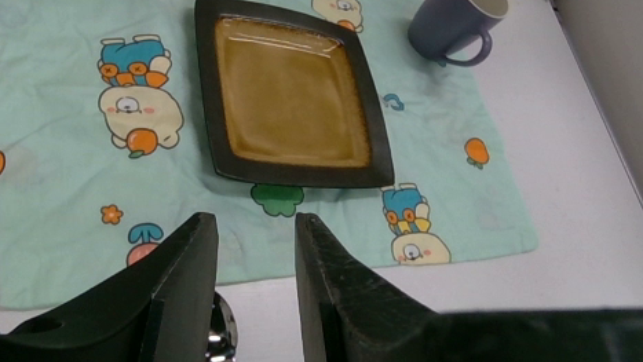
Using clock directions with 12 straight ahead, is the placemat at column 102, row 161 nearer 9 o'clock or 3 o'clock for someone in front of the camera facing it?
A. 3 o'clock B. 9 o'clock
A
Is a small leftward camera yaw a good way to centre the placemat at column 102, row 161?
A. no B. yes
B
